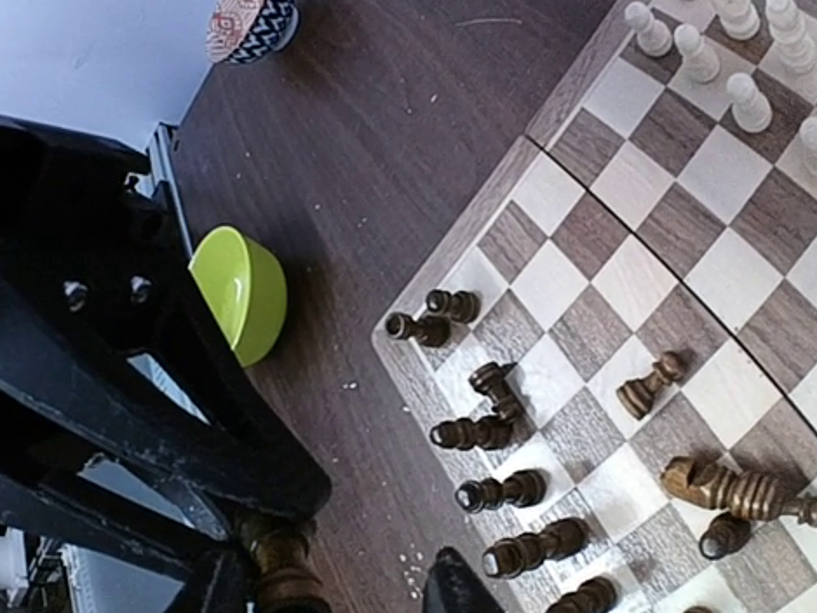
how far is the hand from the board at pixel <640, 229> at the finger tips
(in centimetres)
19.2 cm
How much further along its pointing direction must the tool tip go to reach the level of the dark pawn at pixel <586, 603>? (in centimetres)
5.1 cm
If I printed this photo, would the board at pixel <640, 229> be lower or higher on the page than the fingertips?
higher
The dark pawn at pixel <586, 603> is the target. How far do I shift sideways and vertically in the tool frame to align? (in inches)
right: 3.8 in / down: 4.0 in
